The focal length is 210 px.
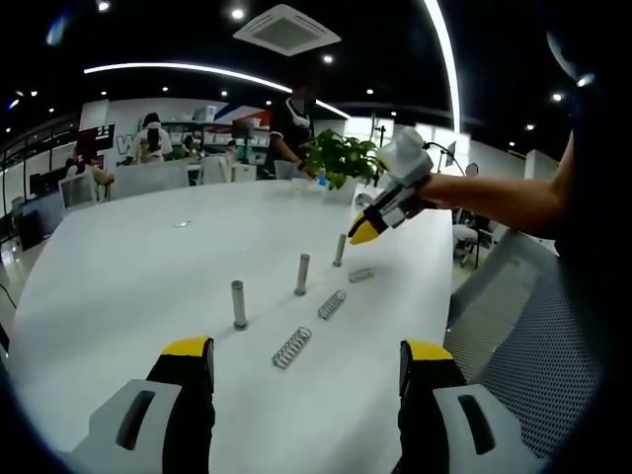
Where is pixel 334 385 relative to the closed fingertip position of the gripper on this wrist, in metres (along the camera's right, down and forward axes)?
(0.016, 0.068, 0.043)

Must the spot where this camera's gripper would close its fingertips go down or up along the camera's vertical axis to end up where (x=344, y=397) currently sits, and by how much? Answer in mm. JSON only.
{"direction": "down", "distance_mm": 75}

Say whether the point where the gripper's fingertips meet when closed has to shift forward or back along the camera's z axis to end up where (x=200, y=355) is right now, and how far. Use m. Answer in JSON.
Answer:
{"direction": "back", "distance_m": 0.037}

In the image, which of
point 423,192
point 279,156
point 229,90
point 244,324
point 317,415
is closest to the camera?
point 317,415

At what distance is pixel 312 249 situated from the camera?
42.6cm

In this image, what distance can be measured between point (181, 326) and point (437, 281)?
0.432m

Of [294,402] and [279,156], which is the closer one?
[294,402]

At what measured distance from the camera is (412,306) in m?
0.282

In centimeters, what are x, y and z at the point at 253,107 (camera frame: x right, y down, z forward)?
(-140.6, -325.6, 399.4)

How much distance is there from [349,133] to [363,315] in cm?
594.4

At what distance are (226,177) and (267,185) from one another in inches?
69.24

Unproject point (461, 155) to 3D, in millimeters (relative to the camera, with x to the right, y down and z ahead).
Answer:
(3437, -2085, 3608)

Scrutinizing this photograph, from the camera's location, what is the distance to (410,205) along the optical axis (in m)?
0.283

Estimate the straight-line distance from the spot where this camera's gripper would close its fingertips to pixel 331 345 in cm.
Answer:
10.4

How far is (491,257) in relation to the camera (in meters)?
0.265

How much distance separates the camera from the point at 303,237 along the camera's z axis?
0.484 metres

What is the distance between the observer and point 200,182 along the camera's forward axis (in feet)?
8.172

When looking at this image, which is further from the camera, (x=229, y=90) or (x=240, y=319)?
(x=229, y=90)

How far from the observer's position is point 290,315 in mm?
242

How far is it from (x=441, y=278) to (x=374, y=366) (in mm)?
287

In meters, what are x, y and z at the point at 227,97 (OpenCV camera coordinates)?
(-2.008, -3.486, 3.703)

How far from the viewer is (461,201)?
0.261 meters

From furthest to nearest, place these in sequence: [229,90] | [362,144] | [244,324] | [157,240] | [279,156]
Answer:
[229,90] → [279,156] → [362,144] → [157,240] → [244,324]

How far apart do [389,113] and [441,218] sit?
4.663 m

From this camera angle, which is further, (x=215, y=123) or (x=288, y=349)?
(x=215, y=123)

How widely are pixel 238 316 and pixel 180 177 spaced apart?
1127 mm

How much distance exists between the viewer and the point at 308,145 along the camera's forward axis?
2.919 ft
